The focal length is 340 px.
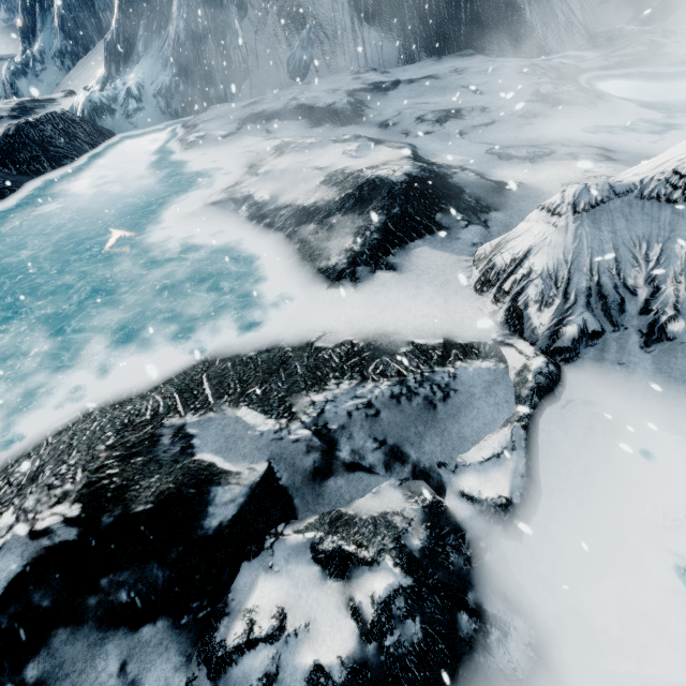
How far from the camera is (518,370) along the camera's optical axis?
13.0ft

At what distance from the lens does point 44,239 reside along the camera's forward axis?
8656 mm

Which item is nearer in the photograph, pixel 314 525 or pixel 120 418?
pixel 314 525

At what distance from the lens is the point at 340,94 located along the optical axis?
13273 mm

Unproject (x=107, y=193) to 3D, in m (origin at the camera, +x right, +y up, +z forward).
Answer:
(-7.26, 4.61, 10.59)

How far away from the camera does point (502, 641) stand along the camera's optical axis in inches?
96.2

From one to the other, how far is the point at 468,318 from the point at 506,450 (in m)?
1.98

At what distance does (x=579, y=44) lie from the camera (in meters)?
18.8

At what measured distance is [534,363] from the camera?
395 centimetres

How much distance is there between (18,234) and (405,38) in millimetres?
19127

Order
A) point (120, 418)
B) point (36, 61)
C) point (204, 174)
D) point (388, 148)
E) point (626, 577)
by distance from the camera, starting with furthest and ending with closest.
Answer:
point (36, 61) → point (204, 174) → point (388, 148) → point (120, 418) → point (626, 577)

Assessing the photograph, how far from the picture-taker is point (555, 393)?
377 centimetres

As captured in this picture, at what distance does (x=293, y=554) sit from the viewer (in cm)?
263

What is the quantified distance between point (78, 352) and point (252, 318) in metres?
2.80

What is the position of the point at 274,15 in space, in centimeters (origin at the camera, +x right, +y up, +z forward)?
(-343, 1650, 1728)

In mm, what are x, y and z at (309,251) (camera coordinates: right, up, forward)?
(-616, 1672, 6258)

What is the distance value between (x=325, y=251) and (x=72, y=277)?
533 centimetres

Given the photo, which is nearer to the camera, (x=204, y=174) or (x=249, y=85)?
(x=204, y=174)

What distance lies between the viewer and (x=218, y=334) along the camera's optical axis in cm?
529

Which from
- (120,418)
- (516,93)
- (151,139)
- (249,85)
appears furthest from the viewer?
(249,85)

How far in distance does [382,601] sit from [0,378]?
6.28 meters

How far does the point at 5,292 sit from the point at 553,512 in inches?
392

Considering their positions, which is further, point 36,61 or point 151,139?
point 36,61
